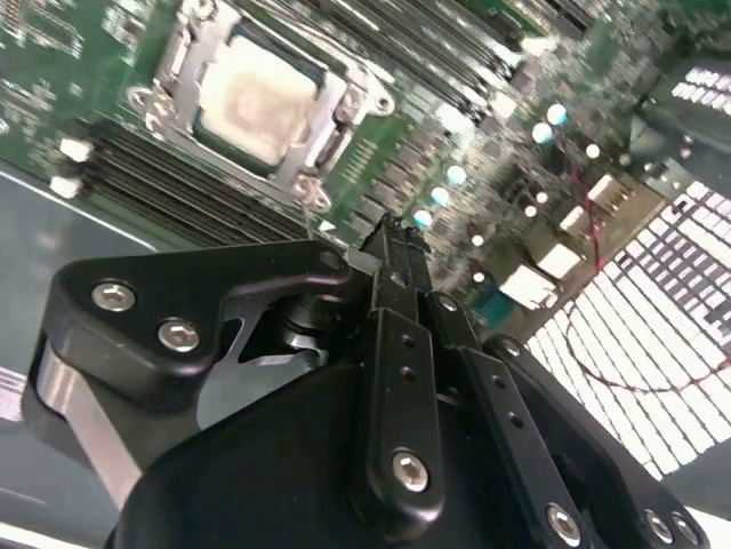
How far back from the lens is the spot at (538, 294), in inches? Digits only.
8.5
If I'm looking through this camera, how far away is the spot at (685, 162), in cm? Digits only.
18.5
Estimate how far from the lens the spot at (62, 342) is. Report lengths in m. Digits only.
0.066
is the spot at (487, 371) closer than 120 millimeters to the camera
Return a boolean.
true
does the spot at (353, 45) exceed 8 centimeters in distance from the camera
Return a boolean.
true
